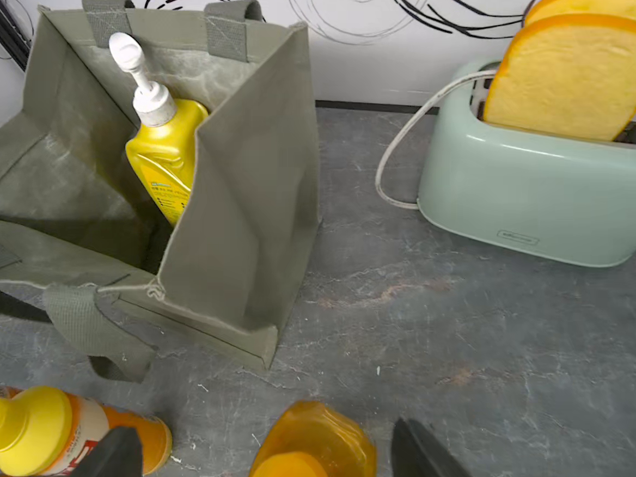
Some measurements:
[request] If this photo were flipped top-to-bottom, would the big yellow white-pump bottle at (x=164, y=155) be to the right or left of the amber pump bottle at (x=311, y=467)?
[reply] left
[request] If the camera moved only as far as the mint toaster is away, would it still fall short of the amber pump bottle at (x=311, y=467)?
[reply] no
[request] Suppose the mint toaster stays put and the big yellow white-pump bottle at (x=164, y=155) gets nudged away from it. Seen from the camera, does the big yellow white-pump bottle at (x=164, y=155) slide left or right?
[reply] left
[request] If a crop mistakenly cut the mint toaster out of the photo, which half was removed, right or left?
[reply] right
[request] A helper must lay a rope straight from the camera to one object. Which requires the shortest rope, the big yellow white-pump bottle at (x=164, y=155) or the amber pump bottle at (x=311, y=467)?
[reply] the amber pump bottle
